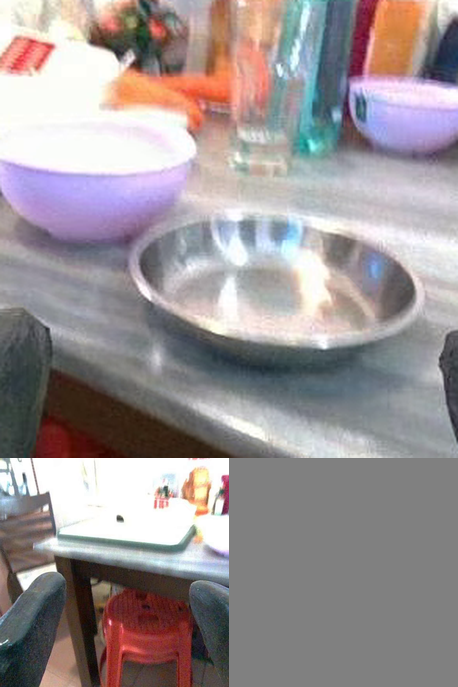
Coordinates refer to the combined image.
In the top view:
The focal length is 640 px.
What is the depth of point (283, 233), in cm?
39.6
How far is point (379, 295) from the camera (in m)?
0.348
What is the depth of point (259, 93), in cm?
57.4
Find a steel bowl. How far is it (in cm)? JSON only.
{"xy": [275, 281], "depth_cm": 37.8}
